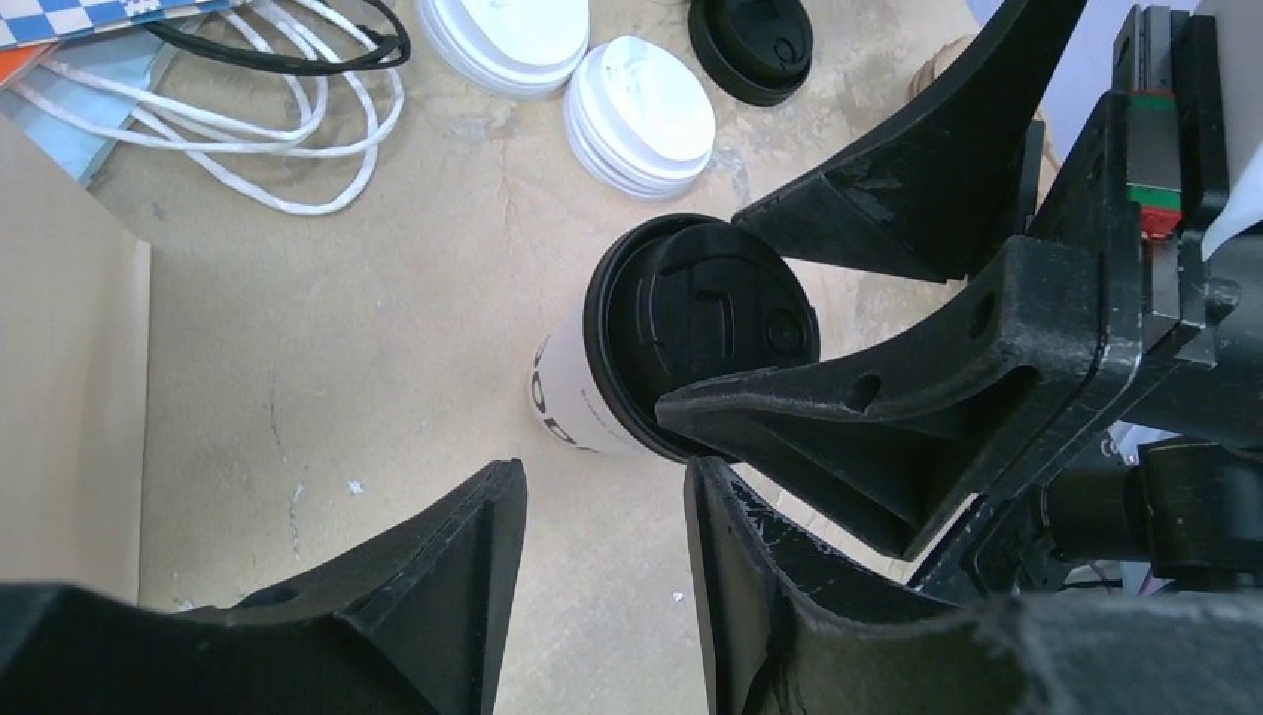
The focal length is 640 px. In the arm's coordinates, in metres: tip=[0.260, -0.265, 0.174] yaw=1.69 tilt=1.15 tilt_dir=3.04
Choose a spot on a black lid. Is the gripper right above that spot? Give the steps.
Black lid: at (748, 33)
Going straight down, the gripper lands at: (465, 504)
Offset right in the image ≈ 0.141 m
Offset up in the image ≈ 0.283 m
Image right, in the arm's axes = (cos(yaw), sin(yaw)) = (cos(1.69), sin(1.69)) = (-0.119, 0.993)
Image up, in the arm's axes = (-sin(yaw), cos(yaw)) = (-0.993, -0.119)
Move = offset right * image right + offset up * image up = 0.141 * (-0.119, 0.993) + 0.283 * (-0.993, -0.119) = (-0.298, 0.106) m
New position = tip + move = (0.260, -0.265) + (-0.298, 0.106) = (-0.038, -0.159) m
Length of the move = sqrt((-0.298)^2 + 0.106^2) = 0.316 m
Lined up (within 0.02 m)? 0.316 >= 0.02, so no
